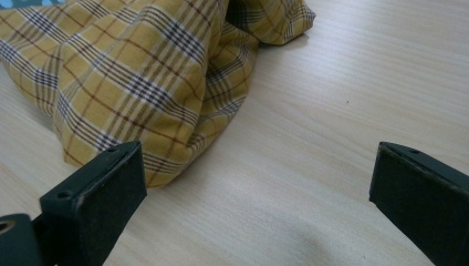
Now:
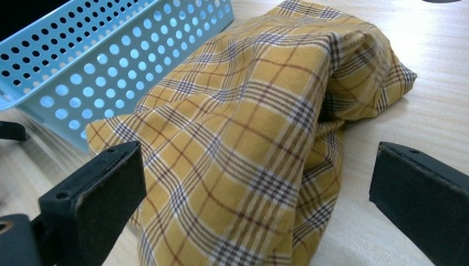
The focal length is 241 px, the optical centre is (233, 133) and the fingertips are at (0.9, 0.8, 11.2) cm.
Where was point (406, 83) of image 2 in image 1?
[307, 20]
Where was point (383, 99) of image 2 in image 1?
[289, 30]
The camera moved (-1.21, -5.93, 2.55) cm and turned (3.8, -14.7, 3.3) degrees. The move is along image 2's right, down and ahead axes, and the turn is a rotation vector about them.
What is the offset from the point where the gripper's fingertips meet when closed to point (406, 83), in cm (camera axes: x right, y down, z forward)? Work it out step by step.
Same point in image 1: (307, 20)
Lens distortion: small
Corrected for the turn = (307, 20) rotated by (-3.8, 14.7, -3.3) degrees = (371, 21)
Shift in y = 21 - 83 = -62 px
Pixels from centre = 21 - 133 = -112 px
Depth = (focal length · move down - pixels from centre · move ahead) / shift = (241 · (-5.93) - (-112) · 2.55) / (-62) = (-1429.13 - (-285.6)) / (-62) = -1143.53 / (-62) = 18.4 cm
Right of the camera ≈ 13.4 cm
Down from the camera ≈ -3.9 cm
Offset = (right, down, depth) - fingertips = (13.4, -3.9, 18.4) - (0.9, 0.8, 11.2) = (12.5, -4.7, 7.2) cm
Between the fingers? no
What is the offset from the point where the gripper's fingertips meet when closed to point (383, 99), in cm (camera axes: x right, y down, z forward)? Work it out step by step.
Same point in image 1: (289, 30)
Lens distortion: small
Corrected for the turn = (289, 30) rotated by (-3.8, 14.7, -3.3) degrees = (351, 35)
Shift in y = 35 - 99 = -64 px
Pixels from centre = 35 - 133 = -98 px
Depth = (focal length · move down - pixels from centre · move ahead) / shift = (241 · (-5.93) - (-98) · 2.55) / (-64) = (-1429.13 - (-249.9)) / (-64) = -1179.23 / (-64) = 18.4 cm
Right of the camera ≈ 11.6 cm
Down from the camera ≈ -2.7 cm
Offset = (right, down, depth) - fingertips = (11.6, -2.7, 18.4) - (0.9, 0.8, 11.2) = (10.7, -3.5, 7.2) cm
Between the fingers? no
